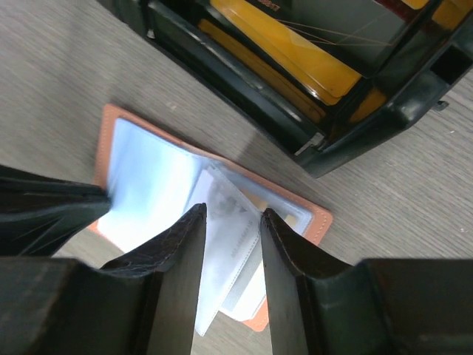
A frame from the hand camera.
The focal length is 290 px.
> For the tan leather at (318, 228), the stationary target, which direction must the wallet at (153, 175) be moved horizontally in the image?
right
> Does a forward translation of 0.09 metres leave the gripper's fingertips short of the point level with the wallet at (153, 175)?
no
